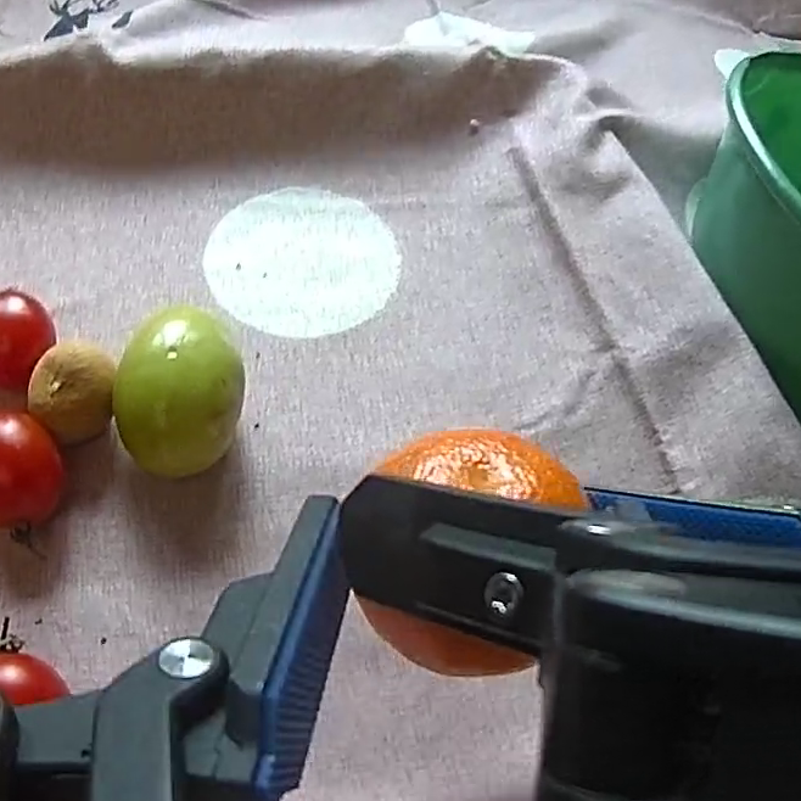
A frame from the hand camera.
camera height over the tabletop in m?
about 0.178 meters
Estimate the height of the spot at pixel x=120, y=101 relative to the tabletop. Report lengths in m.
about 0.018 meters
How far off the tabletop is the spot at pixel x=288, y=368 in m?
about 0.000 meters
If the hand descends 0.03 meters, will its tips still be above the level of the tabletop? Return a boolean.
true
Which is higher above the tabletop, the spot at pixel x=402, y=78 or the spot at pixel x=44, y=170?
the spot at pixel x=402, y=78
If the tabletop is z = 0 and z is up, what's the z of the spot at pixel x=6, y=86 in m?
about 0.024 meters
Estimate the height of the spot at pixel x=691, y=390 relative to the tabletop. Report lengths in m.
about 0.020 meters
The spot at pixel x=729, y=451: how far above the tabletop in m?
about 0.024 meters
